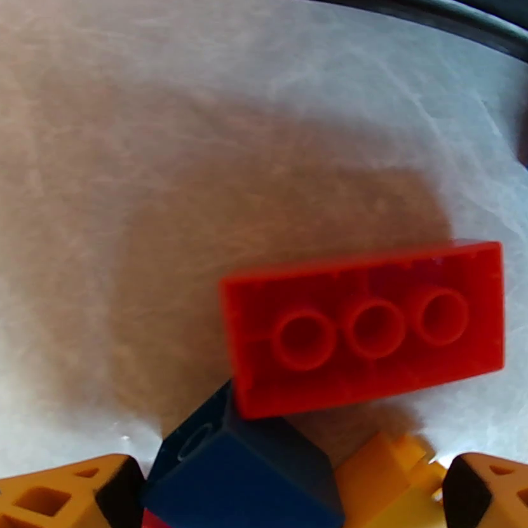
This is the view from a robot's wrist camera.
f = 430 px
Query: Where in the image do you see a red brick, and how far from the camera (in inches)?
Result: (365, 327), 3.7 inches
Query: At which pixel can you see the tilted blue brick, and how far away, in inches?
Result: (240, 494), 3.2 inches
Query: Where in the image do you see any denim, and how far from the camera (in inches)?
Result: Not found.
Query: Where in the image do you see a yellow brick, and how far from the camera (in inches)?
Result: (387, 494), 3.5 inches
